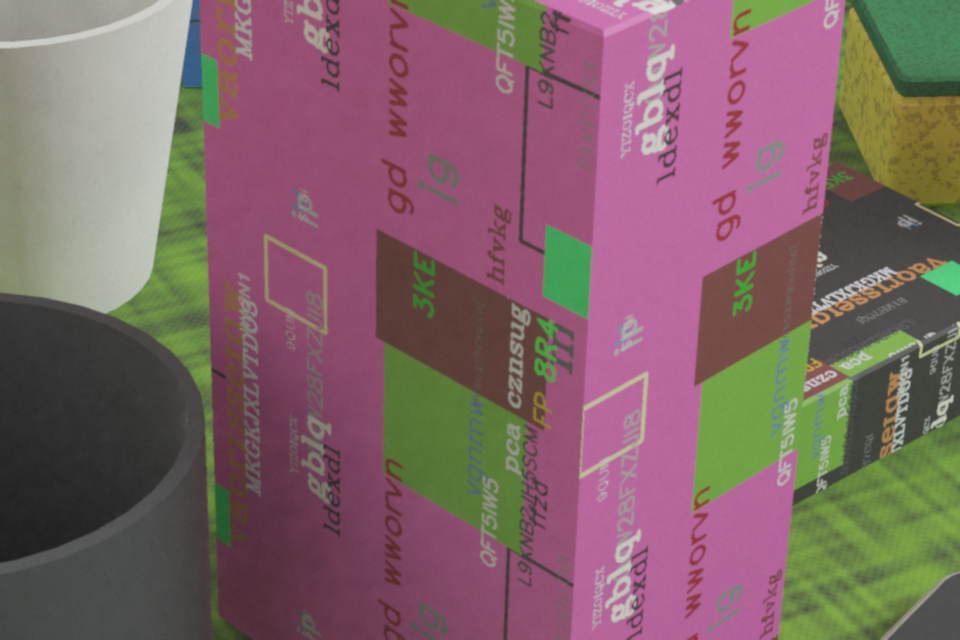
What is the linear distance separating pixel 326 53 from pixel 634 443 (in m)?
0.087

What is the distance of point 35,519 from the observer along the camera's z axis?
0.537m

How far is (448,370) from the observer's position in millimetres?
481

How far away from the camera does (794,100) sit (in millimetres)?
469

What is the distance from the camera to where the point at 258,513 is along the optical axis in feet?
1.780

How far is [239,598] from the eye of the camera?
55.9 centimetres

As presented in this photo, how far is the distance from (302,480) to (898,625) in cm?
12.9

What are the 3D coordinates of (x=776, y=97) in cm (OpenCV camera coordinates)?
(5.1, -3.8, 46.5)

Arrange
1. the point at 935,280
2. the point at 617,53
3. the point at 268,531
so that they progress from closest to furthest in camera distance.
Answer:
1. the point at 617,53
2. the point at 268,531
3. the point at 935,280

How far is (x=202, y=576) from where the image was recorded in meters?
0.485

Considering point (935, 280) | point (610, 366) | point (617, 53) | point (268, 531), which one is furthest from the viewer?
point (935, 280)

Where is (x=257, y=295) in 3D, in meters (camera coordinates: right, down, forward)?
(-0.042, -0.005, 0.515)

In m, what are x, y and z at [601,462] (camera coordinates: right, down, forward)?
(0.021, 0.025, 0.469)

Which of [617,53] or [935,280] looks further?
[935,280]

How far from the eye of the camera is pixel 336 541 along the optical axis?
0.526m

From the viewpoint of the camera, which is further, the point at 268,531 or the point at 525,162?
the point at 268,531

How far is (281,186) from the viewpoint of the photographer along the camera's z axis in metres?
0.497

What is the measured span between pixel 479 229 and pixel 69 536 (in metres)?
0.125

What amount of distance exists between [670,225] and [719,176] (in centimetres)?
1.3

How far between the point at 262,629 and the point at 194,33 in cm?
25.7

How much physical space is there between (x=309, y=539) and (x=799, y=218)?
0.119m

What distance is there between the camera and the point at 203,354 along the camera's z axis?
0.656 metres
